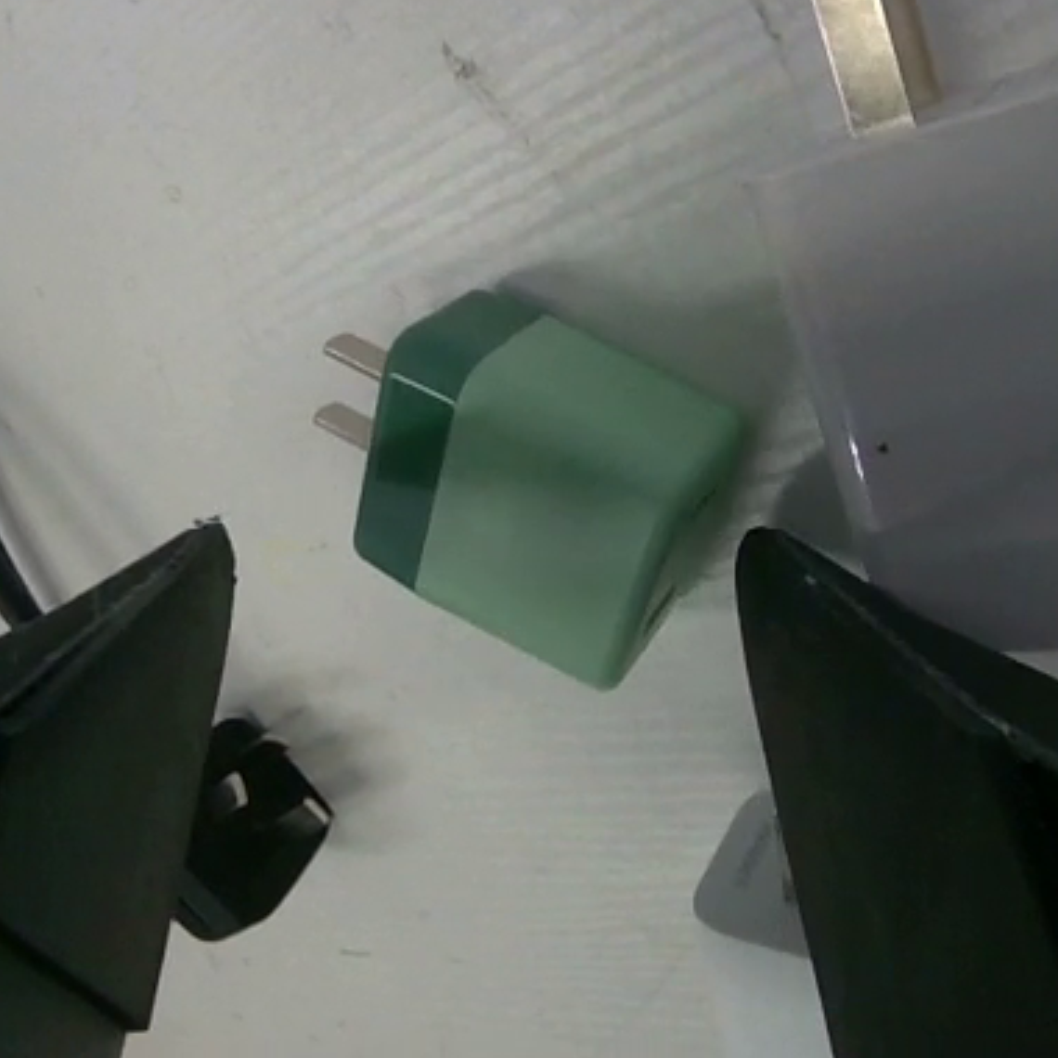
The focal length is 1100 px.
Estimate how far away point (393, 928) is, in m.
0.256
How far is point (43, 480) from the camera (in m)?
0.258
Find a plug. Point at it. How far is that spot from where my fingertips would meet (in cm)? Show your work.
Where the fingertips would meet: at (482, 556), depth ≈ 14.9 cm
Plug: at (547, 474), depth ≈ 14.3 cm
Ahead = object depth − fingertip depth = 14.3 − 14.9 = -0.6 cm
Right of the fingertips ≈ 0.8 cm
Down from the fingertips ≈ -1.1 cm
Straight-line distance = √(ahead² + right² + down²) = √((-0.6)² + 0.8² + (-1.1)²) = 1.5 cm
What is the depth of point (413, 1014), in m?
0.266
